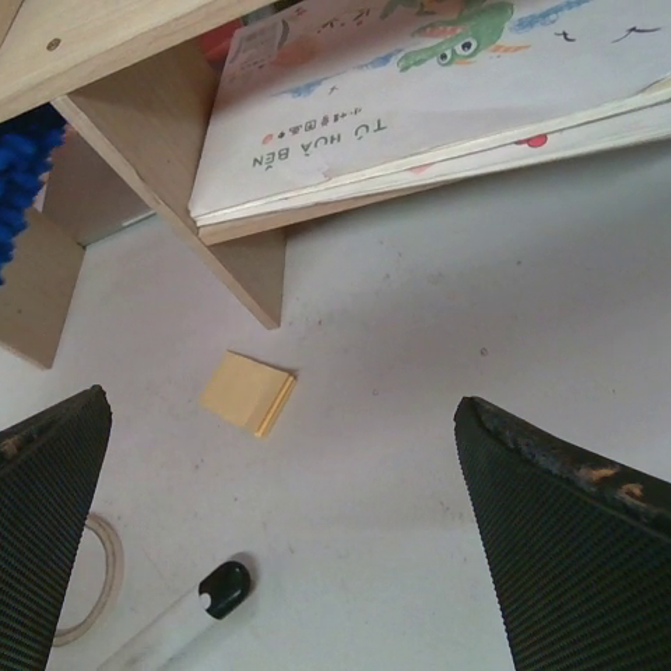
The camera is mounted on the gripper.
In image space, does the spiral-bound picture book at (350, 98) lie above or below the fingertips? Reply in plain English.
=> The spiral-bound picture book at (350, 98) appears above the fingertips in the camera image.
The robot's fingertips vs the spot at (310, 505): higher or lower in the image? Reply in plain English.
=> The robot's fingertips are higher in the image.
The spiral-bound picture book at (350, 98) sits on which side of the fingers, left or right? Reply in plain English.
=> To line up with the spiral-bound picture book at (350, 98), the gripper must shift right.
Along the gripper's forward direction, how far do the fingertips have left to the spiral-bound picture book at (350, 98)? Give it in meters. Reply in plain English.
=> In the gripper's forward direction, the gap from the tips to the spiral-bound picture book at (350, 98) measures 0.240 m.
